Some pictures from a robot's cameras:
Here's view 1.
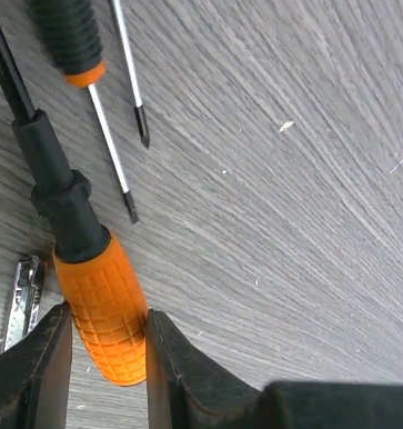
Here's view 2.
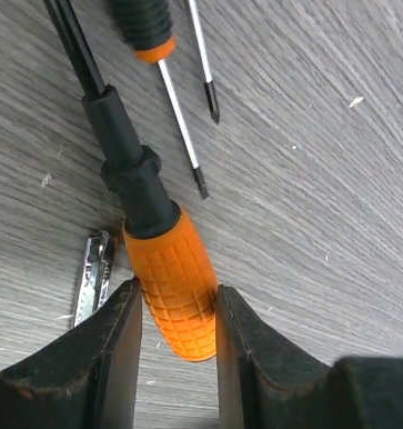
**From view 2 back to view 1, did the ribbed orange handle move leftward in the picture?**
yes

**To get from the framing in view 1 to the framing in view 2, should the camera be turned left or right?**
left

